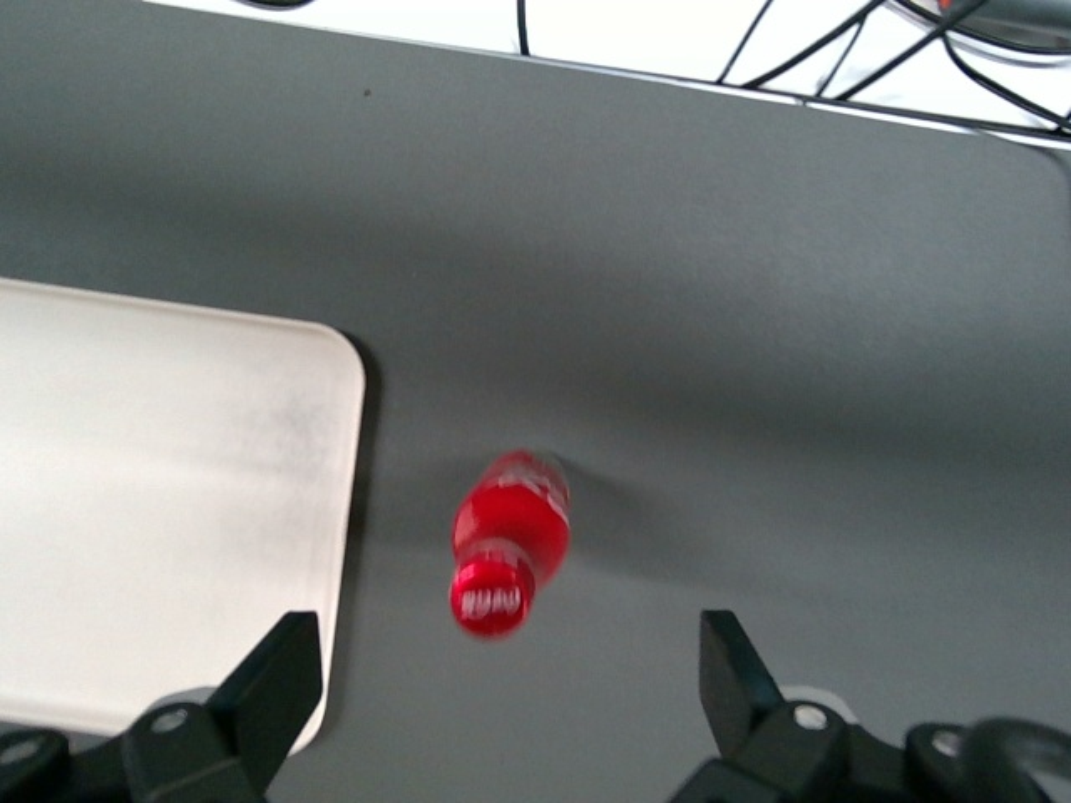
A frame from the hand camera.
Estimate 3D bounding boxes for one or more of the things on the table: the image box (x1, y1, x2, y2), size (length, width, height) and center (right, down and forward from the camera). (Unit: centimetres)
red bottle: [450, 450, 569, 637]; [4.4, 4.3, 18.4]; [-0.8, 4.9, 30.1] cm

